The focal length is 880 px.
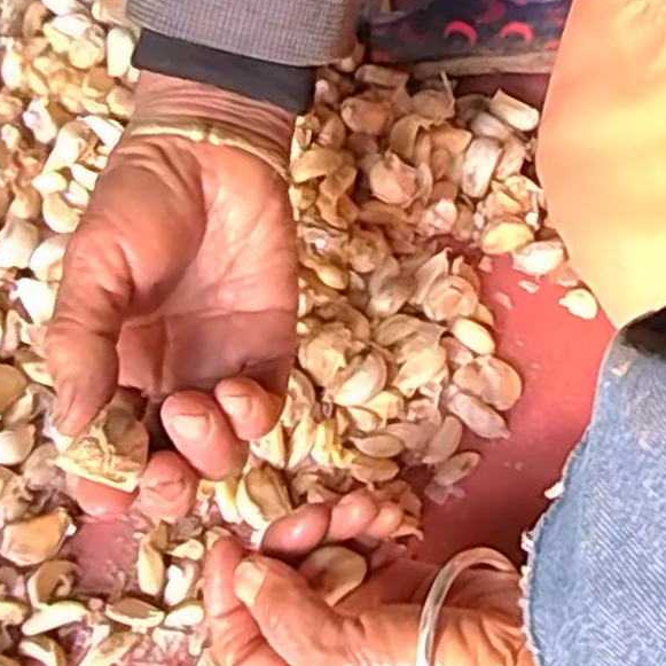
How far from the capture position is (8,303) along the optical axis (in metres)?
0.43

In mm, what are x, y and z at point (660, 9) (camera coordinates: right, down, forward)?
(133, -131, 353)

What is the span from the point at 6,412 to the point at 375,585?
195mm

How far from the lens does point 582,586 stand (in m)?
0.15

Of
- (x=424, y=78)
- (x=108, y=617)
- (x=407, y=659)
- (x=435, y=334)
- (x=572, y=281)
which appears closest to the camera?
(x=407, y=659)

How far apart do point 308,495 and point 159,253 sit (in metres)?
0.15

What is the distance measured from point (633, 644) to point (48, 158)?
0.38 metres

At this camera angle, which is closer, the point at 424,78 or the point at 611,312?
the point at 611,312

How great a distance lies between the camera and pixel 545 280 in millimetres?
463

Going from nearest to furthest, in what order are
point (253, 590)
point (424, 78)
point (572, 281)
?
1. point (253, 590)
2. point (572, 281)
3. point (424, 78)

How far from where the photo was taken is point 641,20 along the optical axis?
1.194 feet

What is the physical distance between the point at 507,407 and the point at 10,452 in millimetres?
228

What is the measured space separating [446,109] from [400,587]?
28.3 centimetres

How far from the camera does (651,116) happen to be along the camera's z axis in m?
0.37

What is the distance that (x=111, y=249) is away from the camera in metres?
0.28

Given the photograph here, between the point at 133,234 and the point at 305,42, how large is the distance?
0.297 ft

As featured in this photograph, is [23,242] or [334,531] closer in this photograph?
[334,531]

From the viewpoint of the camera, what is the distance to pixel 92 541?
39.6 centimetres

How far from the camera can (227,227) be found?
0.31 meters

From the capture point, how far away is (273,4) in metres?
0.29

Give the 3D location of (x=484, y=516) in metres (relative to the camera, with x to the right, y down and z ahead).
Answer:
(0.068, 0.082, 0.392)

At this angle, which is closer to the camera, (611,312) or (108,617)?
(108,617)

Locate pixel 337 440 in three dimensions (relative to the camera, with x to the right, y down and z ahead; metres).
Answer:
(0.002, 0.049, 0.405)
